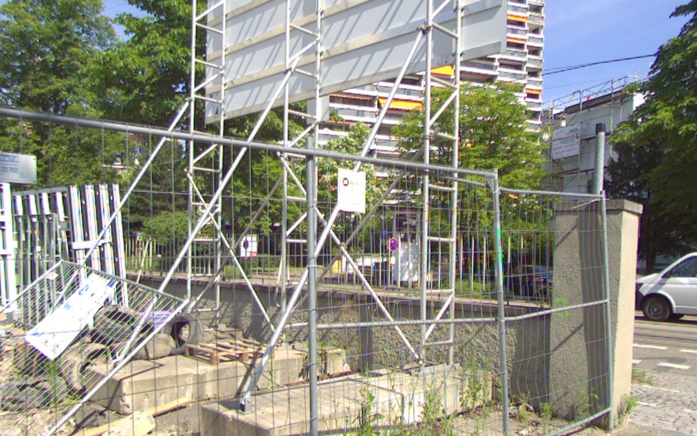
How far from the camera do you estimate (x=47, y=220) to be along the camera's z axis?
9.77 m

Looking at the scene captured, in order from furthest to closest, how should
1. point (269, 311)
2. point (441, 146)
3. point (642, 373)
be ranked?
point (441, 146), point (642, 373), point (269, 311)

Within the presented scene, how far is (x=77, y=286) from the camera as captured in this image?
6.58m

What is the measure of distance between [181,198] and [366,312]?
5944cm

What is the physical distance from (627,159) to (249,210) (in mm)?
22327

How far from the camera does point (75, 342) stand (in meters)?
5.75

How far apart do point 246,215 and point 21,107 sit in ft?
124

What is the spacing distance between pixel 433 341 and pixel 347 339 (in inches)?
55.9

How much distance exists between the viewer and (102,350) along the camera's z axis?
618 centimetres

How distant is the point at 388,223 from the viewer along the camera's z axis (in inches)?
1455

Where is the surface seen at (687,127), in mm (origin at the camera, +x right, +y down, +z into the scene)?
(10697, -2719, 20280)

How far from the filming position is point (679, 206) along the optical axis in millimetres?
25169

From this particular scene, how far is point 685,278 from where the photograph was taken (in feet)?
55.3

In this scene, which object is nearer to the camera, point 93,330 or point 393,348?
point 93,330

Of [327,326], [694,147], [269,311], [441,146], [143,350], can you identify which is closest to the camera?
[143,350]

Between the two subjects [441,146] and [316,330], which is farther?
[441,146]

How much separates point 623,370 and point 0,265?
32.1ft

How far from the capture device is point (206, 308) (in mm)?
8658

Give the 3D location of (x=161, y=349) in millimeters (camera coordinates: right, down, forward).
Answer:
(-1981, 1332, 6083)

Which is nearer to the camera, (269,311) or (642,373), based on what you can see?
(269,311)

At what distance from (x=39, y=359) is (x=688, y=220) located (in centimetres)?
2962

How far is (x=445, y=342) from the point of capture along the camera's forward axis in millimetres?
6298

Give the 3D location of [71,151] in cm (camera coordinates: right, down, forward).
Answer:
(-1050, -244, 2195)
